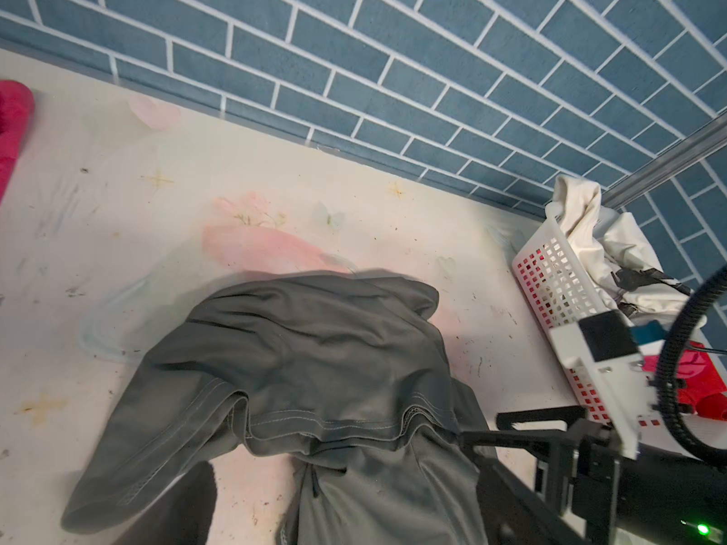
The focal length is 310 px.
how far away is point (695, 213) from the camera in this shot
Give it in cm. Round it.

61 cm.

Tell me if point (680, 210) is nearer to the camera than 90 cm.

Yes.

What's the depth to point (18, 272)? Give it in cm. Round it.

23 cm.

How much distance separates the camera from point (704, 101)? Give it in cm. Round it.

55 cm.

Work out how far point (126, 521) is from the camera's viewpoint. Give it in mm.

188 mm.

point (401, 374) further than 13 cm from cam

Yes.

